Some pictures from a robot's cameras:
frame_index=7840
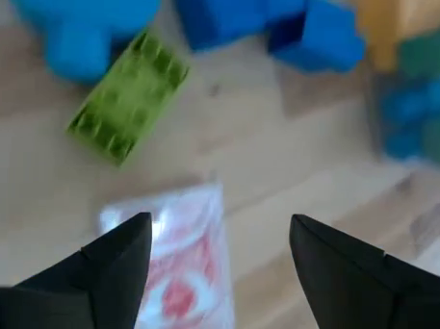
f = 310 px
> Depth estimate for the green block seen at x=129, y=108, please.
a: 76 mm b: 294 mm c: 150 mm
c
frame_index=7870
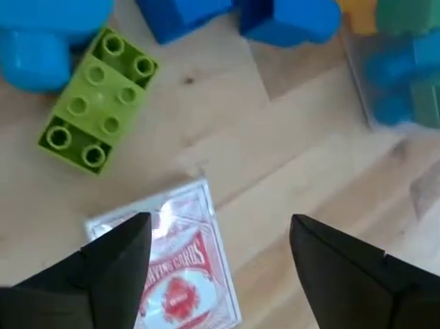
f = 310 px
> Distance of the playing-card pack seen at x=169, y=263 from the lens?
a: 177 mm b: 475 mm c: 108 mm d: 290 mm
a
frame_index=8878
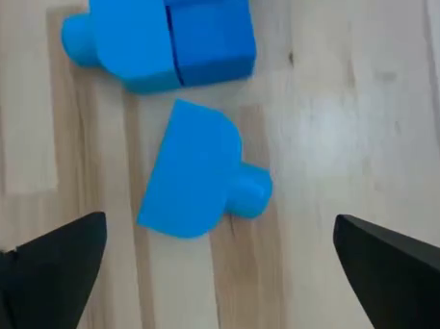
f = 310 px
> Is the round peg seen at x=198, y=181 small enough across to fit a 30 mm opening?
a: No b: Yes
a
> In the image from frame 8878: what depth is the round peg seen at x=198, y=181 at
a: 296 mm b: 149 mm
b
